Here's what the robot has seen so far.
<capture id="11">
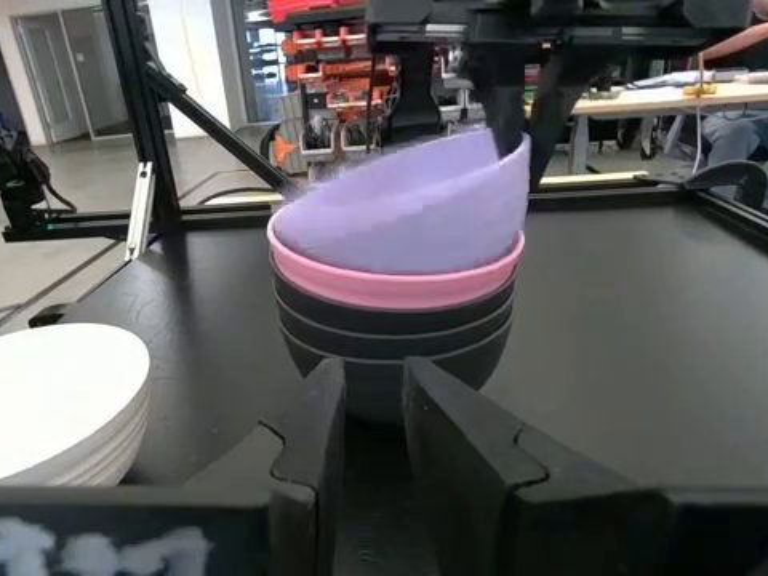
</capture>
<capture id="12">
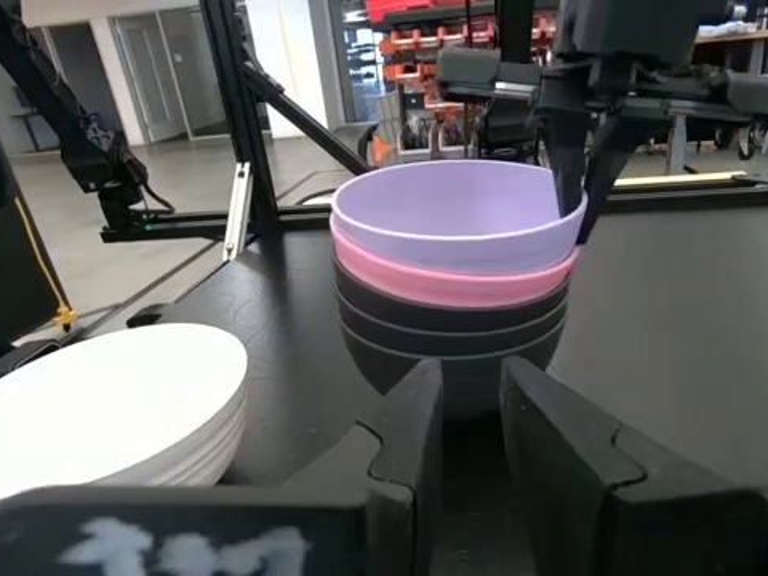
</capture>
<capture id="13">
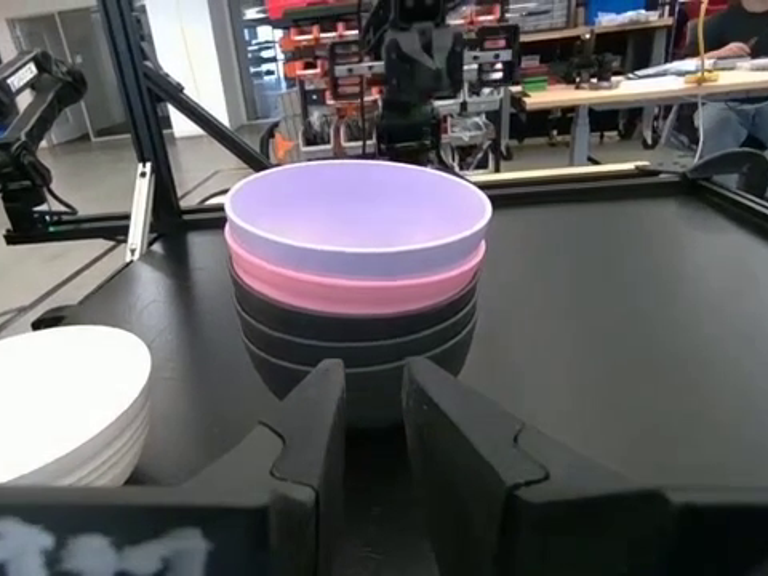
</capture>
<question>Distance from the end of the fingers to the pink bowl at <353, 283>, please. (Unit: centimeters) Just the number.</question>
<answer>12.9</answer>
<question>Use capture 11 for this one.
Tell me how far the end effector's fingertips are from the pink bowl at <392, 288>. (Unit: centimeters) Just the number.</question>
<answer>13.1</answer>
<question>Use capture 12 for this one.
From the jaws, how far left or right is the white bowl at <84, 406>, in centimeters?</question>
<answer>21.0 to the left</answer>
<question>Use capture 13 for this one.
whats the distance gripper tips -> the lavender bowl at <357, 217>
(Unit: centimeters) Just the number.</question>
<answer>25.9</answer>
